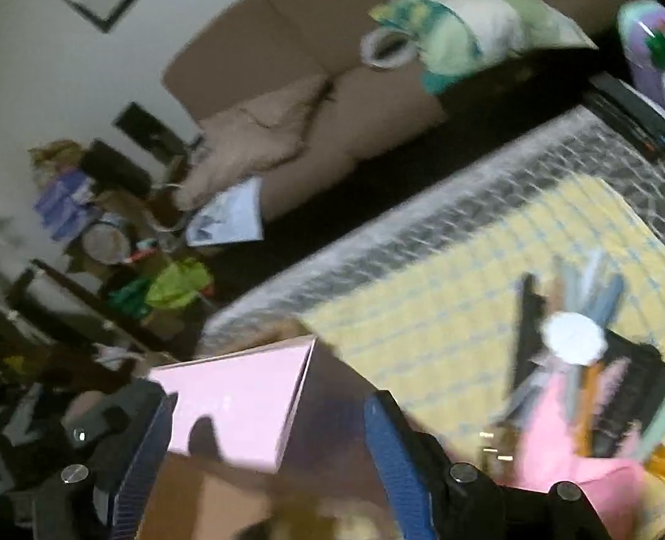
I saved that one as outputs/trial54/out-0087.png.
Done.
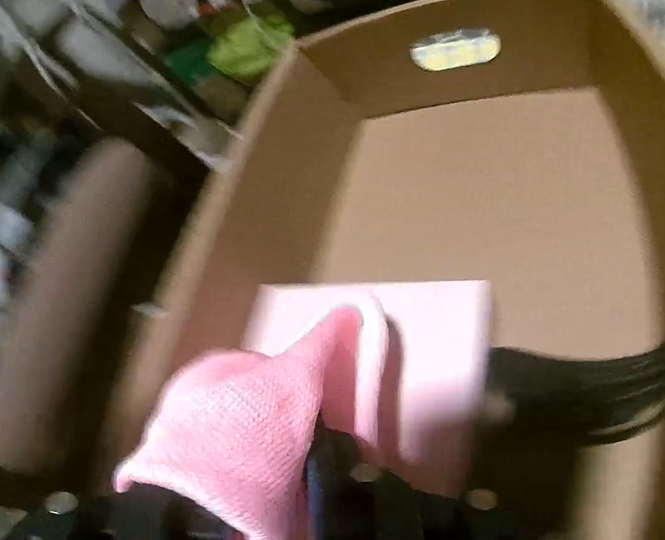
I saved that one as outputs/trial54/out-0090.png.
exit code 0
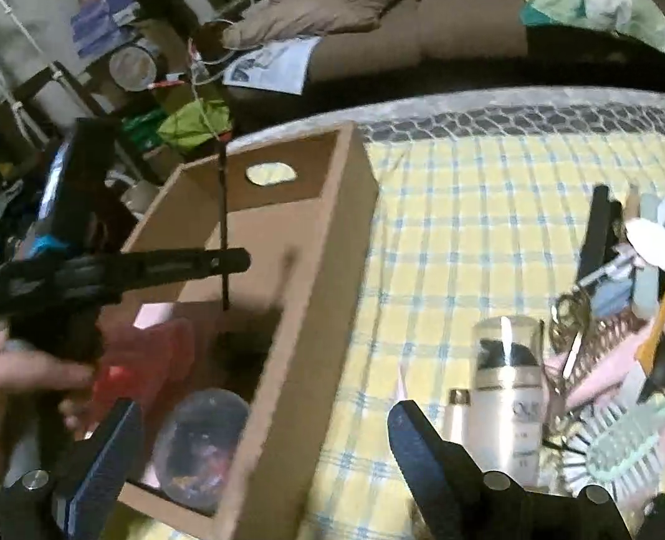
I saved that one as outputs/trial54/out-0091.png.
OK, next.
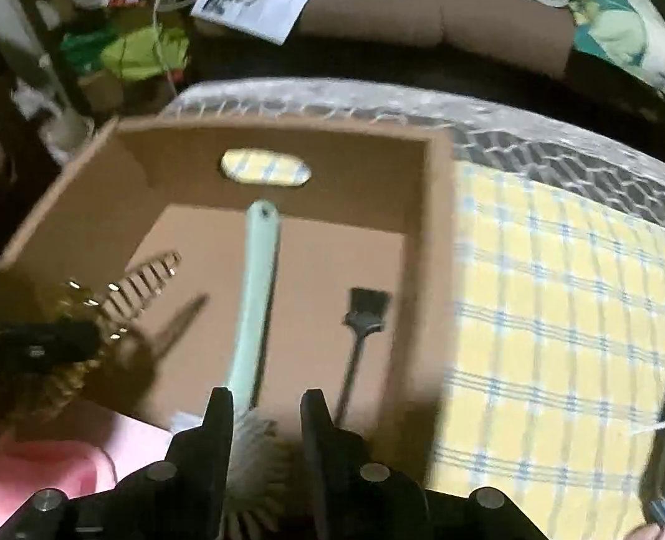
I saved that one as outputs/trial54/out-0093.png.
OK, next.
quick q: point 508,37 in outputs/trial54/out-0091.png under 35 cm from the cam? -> no
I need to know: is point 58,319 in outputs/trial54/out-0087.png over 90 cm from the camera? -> yes
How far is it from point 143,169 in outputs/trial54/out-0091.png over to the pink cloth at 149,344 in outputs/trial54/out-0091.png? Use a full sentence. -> A string stretched from point 143,169 in outputs/trial54/out-0091.png to the pink cloth at 149,344 in outputs/trial54/out-0091.png would measure 124.2 cm.
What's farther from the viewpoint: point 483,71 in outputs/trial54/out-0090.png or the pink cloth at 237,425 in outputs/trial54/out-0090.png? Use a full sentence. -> Between the pink cloth at 237,425 in outputs/trial54/out-0090.png and point 483,71 in outputs/trial54/out-0090.png, the one that lies farther from the camera is point 483,71 in outputs/trial54/out-0090.png.
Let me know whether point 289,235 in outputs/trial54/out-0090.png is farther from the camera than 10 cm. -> yes
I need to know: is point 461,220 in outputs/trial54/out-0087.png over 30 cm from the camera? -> yes
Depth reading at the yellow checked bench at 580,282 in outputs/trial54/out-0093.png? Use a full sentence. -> The camera is separated from the yellow checked bench at 580,282 in outputs/trial54/out-0093.png by 24.6 cm.
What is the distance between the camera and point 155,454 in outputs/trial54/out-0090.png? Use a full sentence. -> The camera is separated from point 155,454 in outputs/trial54/out-0090.png by 7.6 cm.
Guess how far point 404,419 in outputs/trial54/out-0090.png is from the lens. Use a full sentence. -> Seen from the camera, point 404,419 in outputs/trial54/out-0090.png lies at a depth of 12.9 cm.
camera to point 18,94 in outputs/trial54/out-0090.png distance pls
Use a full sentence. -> The distance from the camera to point 18,94 in outputs/trial54/out-0090.png is 78.3 cm.
